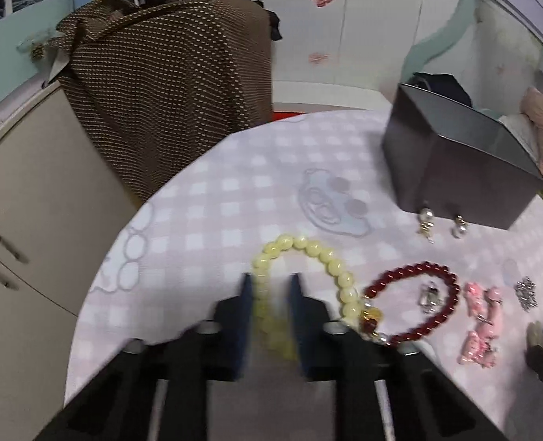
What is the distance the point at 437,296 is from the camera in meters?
0.117

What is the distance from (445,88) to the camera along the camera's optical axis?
815 millimetres

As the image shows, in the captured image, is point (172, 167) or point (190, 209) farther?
point (172, 167)

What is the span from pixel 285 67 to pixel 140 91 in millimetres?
857

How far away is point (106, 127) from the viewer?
546 millimetres

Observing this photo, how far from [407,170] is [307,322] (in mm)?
133

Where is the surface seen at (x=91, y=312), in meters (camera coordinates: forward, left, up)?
(0.111, 0.112, -0.057)

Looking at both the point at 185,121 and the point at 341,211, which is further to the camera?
the point at 185,121

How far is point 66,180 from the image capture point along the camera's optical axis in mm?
471

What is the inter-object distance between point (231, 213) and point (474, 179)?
0.173m

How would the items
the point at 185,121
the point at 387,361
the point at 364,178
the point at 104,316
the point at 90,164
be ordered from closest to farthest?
the point at 387,361
the point at 104,316
the point at 364,178
the point at 185,121
the point at 90,164

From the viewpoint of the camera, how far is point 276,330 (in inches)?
4.45

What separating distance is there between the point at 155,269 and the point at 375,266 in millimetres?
134

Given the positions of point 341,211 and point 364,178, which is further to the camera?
point 364,178

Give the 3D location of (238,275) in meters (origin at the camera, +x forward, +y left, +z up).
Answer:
(0.132, 0.019, -0.031)

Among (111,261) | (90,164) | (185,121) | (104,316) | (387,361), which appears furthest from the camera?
(90,164)

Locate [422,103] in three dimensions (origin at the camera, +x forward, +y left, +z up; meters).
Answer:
(0.142, -0.115, 0.089)

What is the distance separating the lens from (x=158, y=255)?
0.456 feet

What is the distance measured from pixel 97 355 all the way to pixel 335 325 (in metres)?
0.130

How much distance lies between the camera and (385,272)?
0.435ft

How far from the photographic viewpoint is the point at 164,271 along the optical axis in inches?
5.21

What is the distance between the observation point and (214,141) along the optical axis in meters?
0.528

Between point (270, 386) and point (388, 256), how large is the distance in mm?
103
